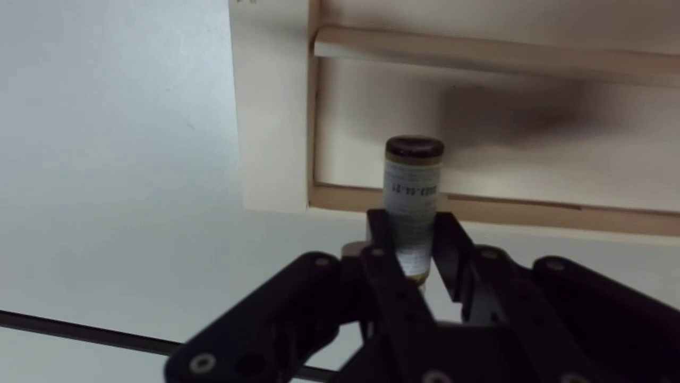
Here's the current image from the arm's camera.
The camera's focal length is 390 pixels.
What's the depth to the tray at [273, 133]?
0.197m
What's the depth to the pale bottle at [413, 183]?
0.157m
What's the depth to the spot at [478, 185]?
0.227m
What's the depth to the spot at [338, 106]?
0.207m
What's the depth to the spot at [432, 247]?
0.169m
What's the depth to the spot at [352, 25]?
0.187m
